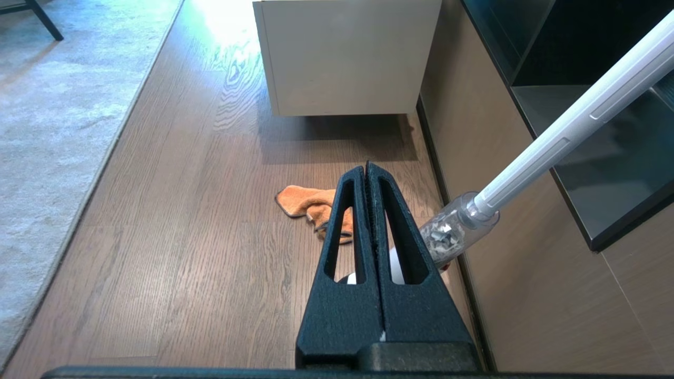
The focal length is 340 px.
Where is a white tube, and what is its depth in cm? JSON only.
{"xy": [644, 65], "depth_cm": 28.6}
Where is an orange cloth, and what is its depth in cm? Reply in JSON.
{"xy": [300, 200], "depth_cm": 84.9}
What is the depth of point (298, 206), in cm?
83.3
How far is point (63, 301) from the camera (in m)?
0.706
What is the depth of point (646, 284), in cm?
31.6
